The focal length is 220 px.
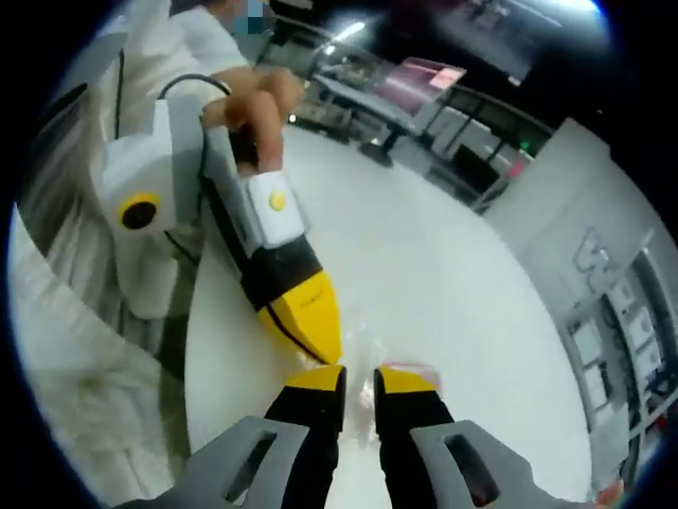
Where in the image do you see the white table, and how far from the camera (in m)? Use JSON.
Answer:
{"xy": [445, 265], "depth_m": 0.344}

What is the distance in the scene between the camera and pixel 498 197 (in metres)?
2.395

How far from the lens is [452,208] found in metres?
0.683

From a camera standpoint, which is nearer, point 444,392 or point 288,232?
point 288,232

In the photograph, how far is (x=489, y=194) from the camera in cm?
246.7

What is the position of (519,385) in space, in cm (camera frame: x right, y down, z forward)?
(27.0, 19.8, 24.7)

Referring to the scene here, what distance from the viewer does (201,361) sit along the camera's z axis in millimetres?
98

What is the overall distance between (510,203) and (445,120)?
234.2 cm

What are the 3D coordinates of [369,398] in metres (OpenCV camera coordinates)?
(0.012, 0.096, 0.138)

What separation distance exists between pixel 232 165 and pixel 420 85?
2.300ft

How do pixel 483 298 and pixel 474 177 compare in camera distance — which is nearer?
pixel 483 298

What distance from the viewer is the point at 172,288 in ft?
0.807

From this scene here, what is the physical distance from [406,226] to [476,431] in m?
0.334

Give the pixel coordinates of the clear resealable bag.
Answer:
(411, 368)

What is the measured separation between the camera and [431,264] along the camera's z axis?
1.046 feet

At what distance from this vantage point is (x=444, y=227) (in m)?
0.474

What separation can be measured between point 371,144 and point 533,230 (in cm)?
258.5

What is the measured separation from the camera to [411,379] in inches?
3.40

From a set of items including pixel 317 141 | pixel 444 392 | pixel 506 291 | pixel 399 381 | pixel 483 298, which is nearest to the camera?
pixel 399 381
